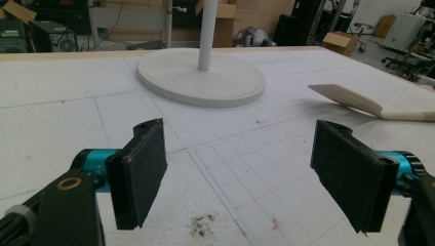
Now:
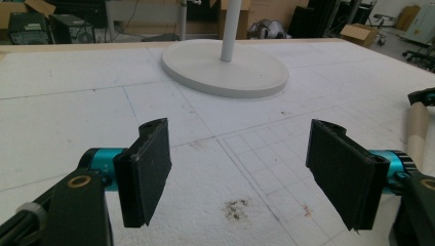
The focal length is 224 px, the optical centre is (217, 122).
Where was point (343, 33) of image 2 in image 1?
[325, 40]
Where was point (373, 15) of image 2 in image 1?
[354, 24]
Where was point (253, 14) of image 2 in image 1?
[239, 22]
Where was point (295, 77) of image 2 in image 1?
[273, 85]
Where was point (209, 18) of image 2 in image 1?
[195, 26]
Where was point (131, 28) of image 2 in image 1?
[116, 35]
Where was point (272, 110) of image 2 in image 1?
[247, 119]
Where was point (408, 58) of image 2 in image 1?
[387, 65]
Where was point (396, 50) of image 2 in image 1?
[376, 57]
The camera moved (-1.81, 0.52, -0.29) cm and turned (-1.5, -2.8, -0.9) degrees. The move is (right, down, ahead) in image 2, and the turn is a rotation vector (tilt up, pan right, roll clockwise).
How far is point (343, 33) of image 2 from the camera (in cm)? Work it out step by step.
Match in image 1: (325, 40)
Lens distortion: small
With the camera's turn undone = (325, 40) rotated by (1.5, 2.8, 0.9) degrees = (341, 33)
Parallax in x = 341 - 343 = -2 px, too small to triangulate
Estimated depth ≈ 264.2 cm
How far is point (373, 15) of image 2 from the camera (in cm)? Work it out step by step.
Match in image 1: (354, 24)
Lens distortion: small
With the camera's turn undone = (354, 24) rotated by (1.5, 2.8, 0.9) degrees = (373, 16)
Parallax in y = 16 - 15 = 1 px, too small to triangulate
Estimated depth ≈ 351.8 cm
